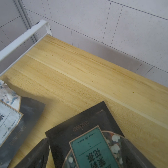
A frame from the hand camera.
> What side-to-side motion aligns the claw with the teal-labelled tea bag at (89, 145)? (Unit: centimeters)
0.4 cm to the right
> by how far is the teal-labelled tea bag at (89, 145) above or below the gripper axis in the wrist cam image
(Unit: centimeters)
0.2 cm down
